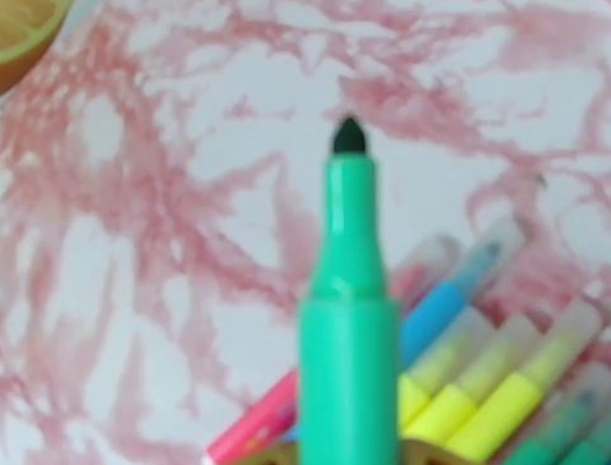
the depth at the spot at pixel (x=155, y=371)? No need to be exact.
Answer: 25 cm.
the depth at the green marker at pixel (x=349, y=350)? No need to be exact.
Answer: 7 cm.
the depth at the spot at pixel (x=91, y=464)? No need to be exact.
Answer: 24 cm.
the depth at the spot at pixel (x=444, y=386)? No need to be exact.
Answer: 18 cm.
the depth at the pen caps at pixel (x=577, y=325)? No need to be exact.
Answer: 17 cm.
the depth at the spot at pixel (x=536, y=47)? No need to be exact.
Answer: 24 cm.
